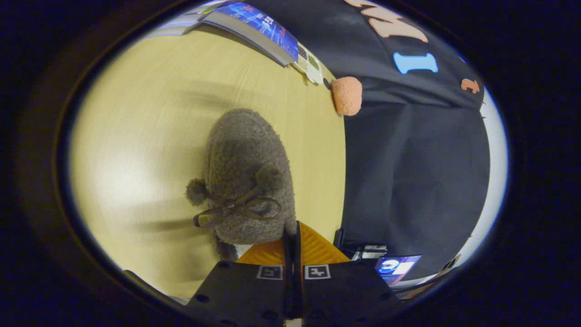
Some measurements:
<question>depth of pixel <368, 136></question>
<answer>~84.5 centimeters</answer>
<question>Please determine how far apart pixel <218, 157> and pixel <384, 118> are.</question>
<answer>~98.9 centimeters</answer>
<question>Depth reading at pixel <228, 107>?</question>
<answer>~17.0 centimeters</answer>
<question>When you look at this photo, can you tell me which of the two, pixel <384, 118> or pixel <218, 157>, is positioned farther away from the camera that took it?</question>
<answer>pixel <384, 118></answer>
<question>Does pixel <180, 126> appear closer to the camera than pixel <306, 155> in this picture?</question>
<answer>yep</answer>
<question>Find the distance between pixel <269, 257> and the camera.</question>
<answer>~8.2 centimeters</answer>
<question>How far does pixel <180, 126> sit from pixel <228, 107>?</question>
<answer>~7.4 centimeters</answer>
